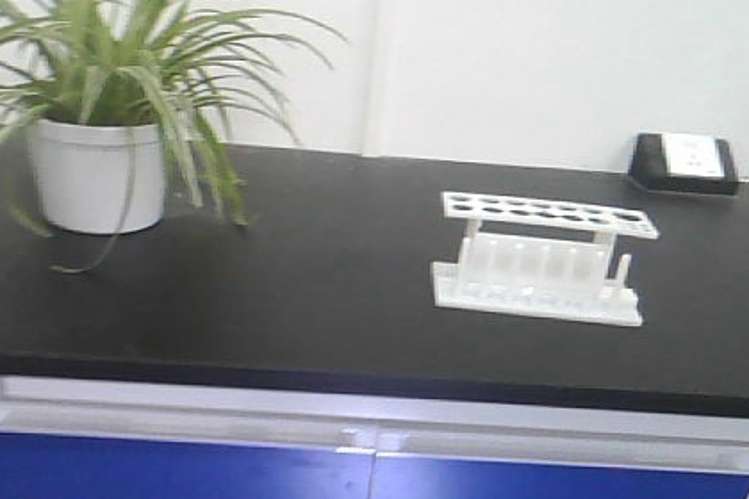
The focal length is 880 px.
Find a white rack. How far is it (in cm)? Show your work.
Location: (505, 273)
Endpoints: (538, 314), (549, 203)
Span in the image = sqrt((549 - 538)^2 + (314 - 203)^2) = 112 px
Physical span: about 12.3 cm
Distance from the camera = focal length * physical span / span in the image = 880 * 12.3 / 112 = 96.6 cm
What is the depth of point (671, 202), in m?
1.327
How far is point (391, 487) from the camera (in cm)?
89.9
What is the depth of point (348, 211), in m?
1.181
